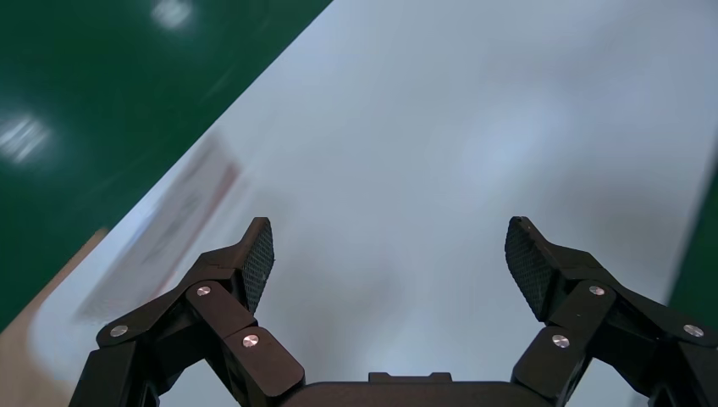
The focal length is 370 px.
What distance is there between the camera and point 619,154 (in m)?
0.464

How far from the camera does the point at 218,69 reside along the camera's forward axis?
0.461 m

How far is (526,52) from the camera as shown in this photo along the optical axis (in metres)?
0.493

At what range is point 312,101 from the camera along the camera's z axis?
1.524 ft

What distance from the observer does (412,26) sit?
0.505 m

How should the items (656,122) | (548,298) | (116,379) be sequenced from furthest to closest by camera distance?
(656,122) > (548,298) > (116,379)

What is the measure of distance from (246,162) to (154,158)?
0.341 ft

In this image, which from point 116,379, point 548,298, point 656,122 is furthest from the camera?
point 656,122

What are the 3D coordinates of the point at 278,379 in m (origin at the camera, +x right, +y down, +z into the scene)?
(-0.017, 0.036, 0.076)

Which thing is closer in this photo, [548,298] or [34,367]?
[548,298]

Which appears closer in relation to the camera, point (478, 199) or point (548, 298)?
point (548, 298)

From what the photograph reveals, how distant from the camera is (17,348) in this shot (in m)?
0.352

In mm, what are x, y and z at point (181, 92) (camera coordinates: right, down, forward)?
(-217, -140, 446)

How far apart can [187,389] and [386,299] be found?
22.6 centimetres

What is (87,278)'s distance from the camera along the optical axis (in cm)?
37.7

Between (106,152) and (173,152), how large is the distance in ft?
0.233

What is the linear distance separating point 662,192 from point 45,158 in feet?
2.375

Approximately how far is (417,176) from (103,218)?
1.174 feet

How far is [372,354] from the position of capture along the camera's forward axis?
40.3 centimetres

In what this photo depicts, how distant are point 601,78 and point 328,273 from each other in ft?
1.460

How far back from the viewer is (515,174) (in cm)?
45.4

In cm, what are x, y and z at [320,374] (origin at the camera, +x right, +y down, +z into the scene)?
(-4.2, 17.7, 39.1)

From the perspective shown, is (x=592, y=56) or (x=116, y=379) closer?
(x=116, y=379)
